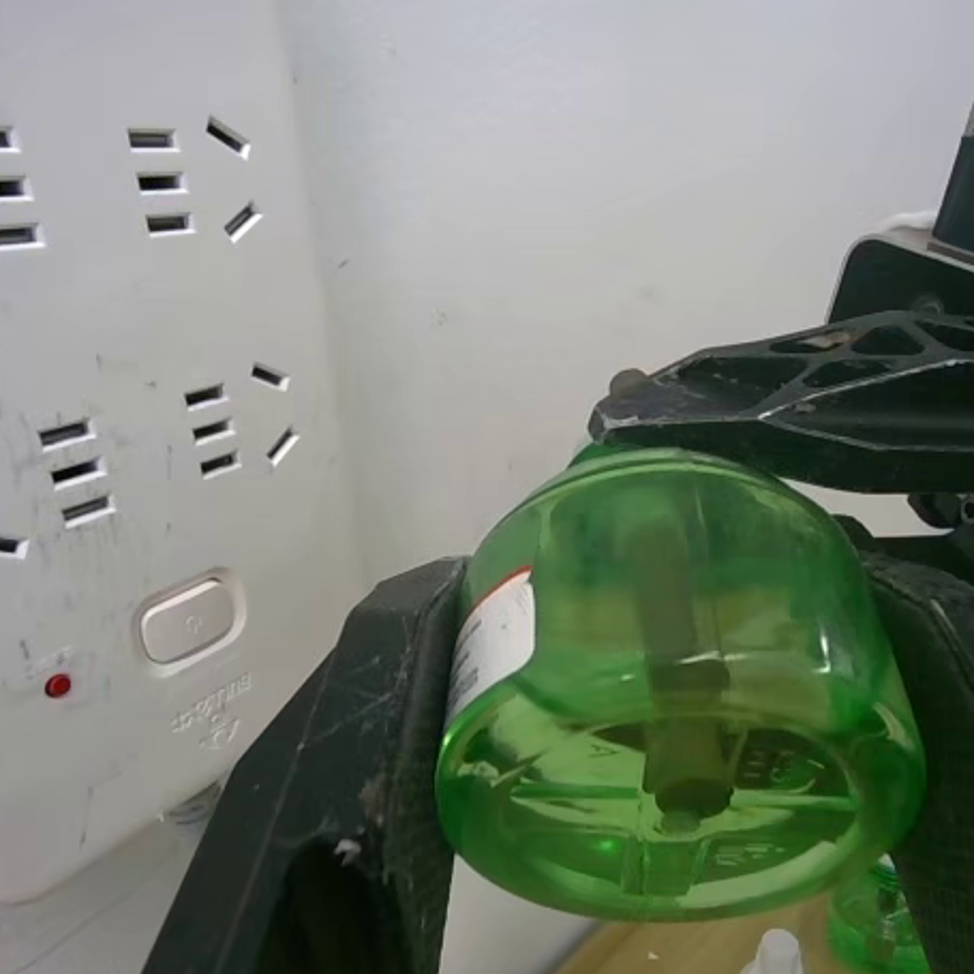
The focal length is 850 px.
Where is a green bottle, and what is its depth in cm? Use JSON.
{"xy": [681, 739], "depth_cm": 6.7}
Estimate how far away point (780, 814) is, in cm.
7.3
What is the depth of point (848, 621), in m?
0.072
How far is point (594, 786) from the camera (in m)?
0.070
